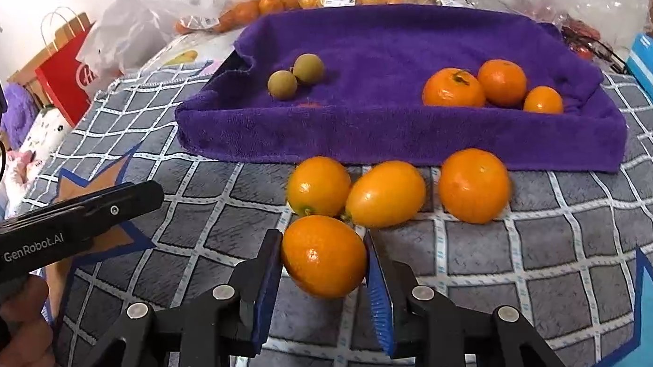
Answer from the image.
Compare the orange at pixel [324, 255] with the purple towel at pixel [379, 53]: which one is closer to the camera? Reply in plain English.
In this photo, of the orange at pixel [324, 255] and the purple towel at pixel [379, 53], the one closer to the camera is the orange.

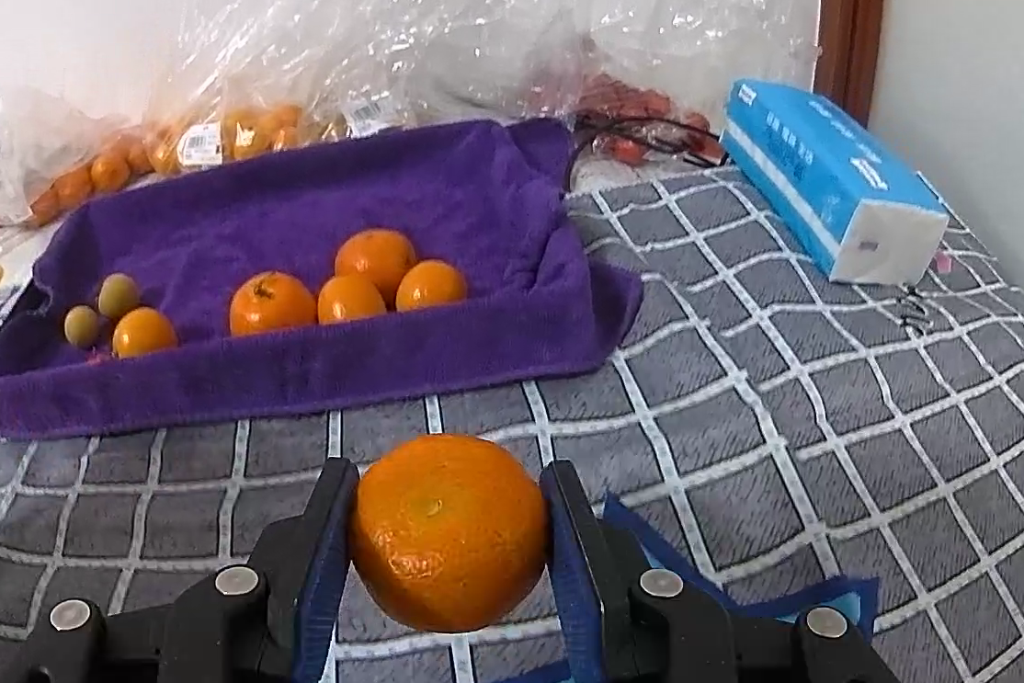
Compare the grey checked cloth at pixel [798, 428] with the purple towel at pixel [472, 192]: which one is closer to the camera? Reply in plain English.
In this photo, of the grey checked cloth at pixel [798, 428] and the purple towel at pixel [472, 192], the one closer to the camera is the grey checked cloth.

